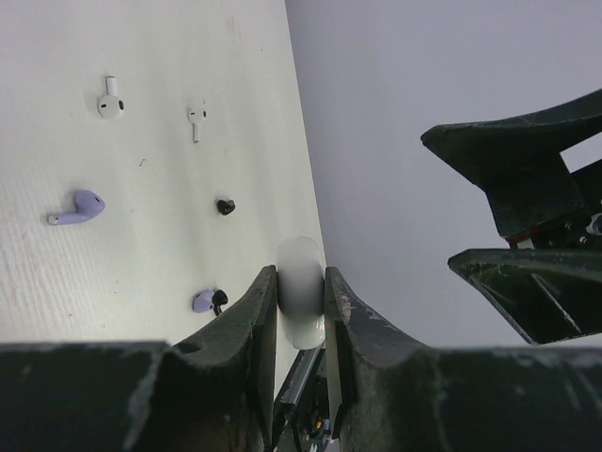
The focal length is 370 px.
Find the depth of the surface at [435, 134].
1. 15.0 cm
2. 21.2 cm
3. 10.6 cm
2.
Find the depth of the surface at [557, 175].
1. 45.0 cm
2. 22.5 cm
2.
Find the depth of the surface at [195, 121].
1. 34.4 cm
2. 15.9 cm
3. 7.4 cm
1.
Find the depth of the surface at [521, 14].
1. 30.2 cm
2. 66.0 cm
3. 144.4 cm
2.
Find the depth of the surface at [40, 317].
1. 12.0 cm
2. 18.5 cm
2.
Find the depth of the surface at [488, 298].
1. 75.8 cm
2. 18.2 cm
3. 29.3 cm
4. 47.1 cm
2.
